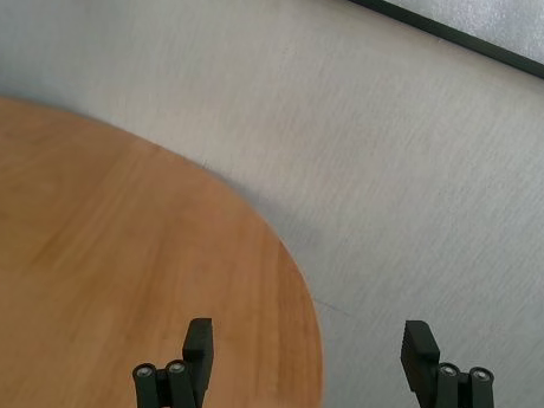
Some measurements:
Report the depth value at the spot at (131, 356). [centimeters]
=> 30.6 centimeters
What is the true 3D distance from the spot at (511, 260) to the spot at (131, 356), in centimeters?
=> 43.1 centimeters
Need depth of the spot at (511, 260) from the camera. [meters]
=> 0.529 meters
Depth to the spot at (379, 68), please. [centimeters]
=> 49.1 centimeters
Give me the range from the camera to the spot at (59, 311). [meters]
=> 0.319 meters
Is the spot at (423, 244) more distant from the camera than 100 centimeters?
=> nope
